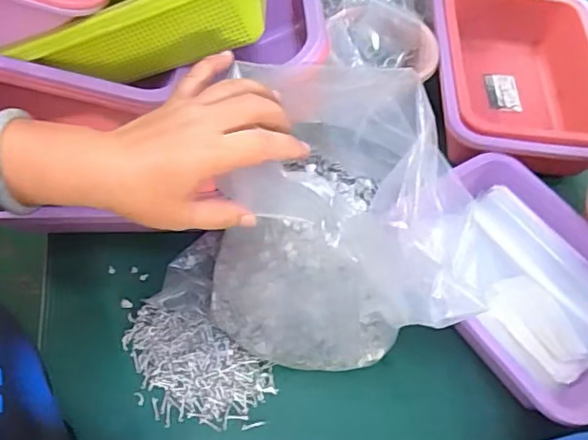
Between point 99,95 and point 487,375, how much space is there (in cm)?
47.5

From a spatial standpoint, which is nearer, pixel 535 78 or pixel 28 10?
pixel 28 10

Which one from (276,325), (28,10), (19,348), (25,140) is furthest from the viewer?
(276,325)

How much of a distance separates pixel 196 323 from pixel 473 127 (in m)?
0.391

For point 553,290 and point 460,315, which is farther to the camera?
point 553,290

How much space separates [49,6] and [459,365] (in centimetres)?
51.7

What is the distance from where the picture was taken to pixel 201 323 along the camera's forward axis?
1.850 ft

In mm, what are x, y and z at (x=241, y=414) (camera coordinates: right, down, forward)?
(-53, 191, 540)

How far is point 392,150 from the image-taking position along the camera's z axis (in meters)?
0.557

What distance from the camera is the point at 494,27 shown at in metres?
0.833

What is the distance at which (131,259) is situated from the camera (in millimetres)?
599

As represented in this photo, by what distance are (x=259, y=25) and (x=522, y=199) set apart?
39.9 cm

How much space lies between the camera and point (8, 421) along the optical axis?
0.213 m

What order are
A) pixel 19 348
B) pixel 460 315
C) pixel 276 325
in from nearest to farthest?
pixel 19 348, pixel 460 315, pixel 276 325

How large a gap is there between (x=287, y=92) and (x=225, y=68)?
87 millimetres

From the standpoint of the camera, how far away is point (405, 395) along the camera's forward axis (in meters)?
0.590

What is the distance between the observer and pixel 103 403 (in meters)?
0.524

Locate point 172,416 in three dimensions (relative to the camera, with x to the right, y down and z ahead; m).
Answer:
(-0.119, 0.191, 0.527)

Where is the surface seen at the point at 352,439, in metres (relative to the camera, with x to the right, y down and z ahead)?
(0.056, 0.217, 0.559)

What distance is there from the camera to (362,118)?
516 millimetres

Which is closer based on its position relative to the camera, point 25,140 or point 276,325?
point 25,140

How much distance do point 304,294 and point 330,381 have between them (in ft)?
0.340

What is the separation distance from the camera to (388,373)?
59.6 centimetres
